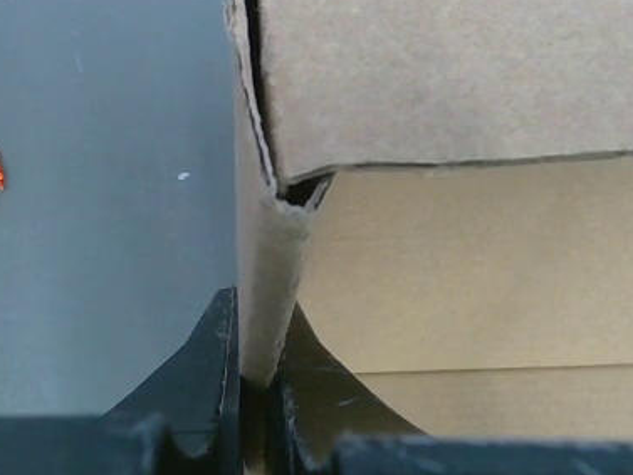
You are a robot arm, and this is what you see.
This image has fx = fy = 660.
**What's the depth of the point at (472, 151) in this frame (meters)?**
roughly 0.07 meters

**Could you figure out which of the point at (304, 173) and the point at (133, 234) is farther away?**
the point at (133, 234)

**farther from camera: the point at (104, 430) or the point at (622, 29)?**
the point at (622, 29)

